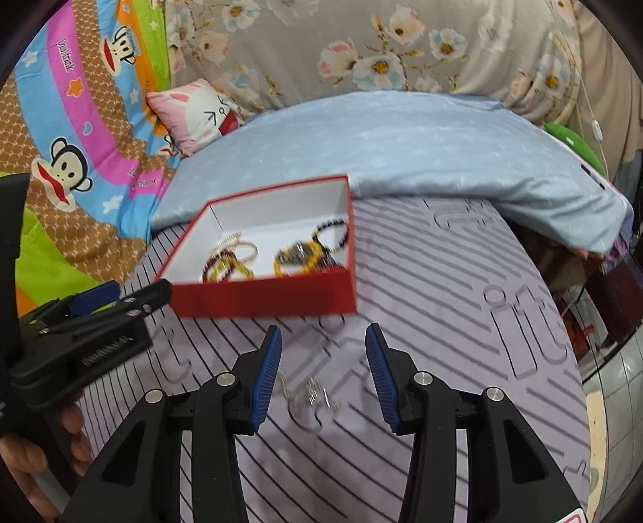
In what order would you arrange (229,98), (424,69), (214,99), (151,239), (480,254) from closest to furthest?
(480,254) → (151,239) → (424,69) → (214,99) → (229,98)

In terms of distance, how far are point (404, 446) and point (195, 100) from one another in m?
1.16

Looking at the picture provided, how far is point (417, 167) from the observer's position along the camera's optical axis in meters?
0.38

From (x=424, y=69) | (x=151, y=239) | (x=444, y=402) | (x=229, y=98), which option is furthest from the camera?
(x=229, y=98)

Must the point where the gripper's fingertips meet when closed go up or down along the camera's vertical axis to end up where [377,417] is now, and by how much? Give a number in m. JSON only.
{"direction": "down", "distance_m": 0.080}

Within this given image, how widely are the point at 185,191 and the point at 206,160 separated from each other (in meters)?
0.21

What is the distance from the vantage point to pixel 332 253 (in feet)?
1.02

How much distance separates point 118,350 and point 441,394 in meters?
0.14

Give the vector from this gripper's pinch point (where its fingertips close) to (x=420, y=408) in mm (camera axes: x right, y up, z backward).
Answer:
(30, -7, 64)

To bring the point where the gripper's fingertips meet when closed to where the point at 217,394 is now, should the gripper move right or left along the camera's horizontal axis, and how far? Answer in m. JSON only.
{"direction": "left", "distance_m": 0.035}

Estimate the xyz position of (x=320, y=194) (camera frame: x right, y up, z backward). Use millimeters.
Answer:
(-3, 109, -346)

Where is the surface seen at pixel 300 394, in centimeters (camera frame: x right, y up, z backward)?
(-1.9, -10.7, -19.7)

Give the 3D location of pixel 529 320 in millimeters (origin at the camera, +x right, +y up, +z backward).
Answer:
(210, -50, -185)

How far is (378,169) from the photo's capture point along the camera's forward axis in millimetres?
384

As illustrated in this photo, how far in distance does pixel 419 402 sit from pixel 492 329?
0.594ft

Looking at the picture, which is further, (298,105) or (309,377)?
(298,105)

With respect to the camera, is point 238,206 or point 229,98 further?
point 229,98

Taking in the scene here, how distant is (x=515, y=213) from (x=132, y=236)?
2.562ft

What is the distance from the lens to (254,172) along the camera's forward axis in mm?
481

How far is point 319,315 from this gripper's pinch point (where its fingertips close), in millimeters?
120

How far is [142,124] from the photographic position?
608 mm

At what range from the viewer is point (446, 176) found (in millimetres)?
345

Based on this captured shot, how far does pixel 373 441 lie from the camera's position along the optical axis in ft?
0.51

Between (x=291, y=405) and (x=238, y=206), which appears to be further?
(x=238, y=206)

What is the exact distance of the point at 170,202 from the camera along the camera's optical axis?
488 millimetres

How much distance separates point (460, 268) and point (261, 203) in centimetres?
29.0

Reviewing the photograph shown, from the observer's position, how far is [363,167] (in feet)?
1.31
